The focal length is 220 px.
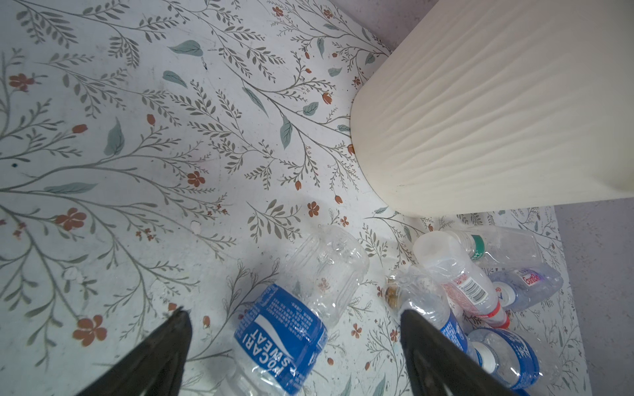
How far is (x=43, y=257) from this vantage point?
0.154 m

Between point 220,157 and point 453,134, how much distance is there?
0.717 ft

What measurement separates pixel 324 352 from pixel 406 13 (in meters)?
0.520

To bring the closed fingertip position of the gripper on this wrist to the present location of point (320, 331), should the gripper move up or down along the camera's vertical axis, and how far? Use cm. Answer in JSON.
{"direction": "down", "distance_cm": 4.4}

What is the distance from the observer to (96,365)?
0.154 meters

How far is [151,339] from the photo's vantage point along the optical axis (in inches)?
3.12

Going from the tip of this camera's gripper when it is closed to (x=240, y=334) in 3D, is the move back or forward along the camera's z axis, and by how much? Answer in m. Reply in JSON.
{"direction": "forward", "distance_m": 0.067}

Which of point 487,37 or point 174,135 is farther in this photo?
point 174,135

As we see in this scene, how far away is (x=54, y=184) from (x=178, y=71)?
139 mm

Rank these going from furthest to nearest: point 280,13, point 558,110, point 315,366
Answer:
1. point 280,13
2. point 315,366
3. point 558,110

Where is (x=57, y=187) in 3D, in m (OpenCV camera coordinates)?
(-0.179, -0.006, 0.165)

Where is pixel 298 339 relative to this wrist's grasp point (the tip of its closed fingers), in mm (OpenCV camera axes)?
(1, 44, 63)

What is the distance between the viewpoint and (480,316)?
1.007 ft

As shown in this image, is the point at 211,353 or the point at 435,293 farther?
the point at 435,293

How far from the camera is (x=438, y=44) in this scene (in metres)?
0.195

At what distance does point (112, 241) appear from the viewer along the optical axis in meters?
0.173

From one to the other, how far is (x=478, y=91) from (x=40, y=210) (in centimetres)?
33.6

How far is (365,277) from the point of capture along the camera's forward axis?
271 millimetres

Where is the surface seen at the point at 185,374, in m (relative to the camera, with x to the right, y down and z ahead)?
(-0.088, 0.131, 0.175)

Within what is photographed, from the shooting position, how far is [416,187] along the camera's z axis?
255 millimetres

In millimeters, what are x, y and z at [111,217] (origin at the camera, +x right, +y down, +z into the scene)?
(-147, 16, 175)

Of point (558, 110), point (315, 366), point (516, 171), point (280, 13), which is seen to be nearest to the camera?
point (558, 110)

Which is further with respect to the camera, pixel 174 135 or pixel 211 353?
pixel 174 135

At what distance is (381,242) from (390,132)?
133mm

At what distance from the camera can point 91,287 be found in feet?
0.530

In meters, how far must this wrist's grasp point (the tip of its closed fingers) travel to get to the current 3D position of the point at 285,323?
0.073

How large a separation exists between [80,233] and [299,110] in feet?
0.783
